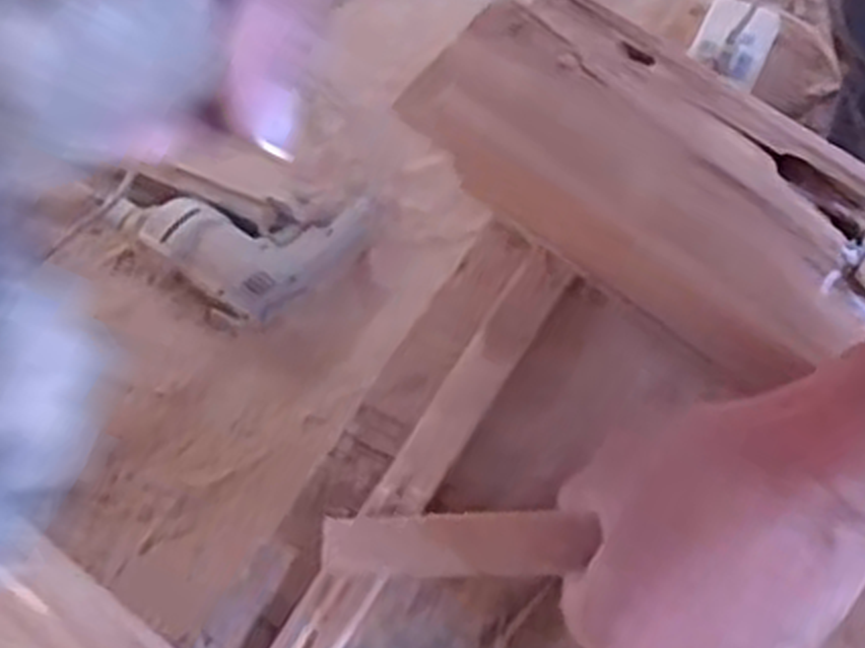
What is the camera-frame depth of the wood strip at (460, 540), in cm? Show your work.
Edge pixels: (320, 544), (598, 544)
Real size across the view ≈ 10.6 cm
Size in the image = 598 - 320 = 278 px
Focal length ≈ 1180 px
Depth = focal length · real size / size in the image = 1180 · 10.6 / 278 = 45.0 cm
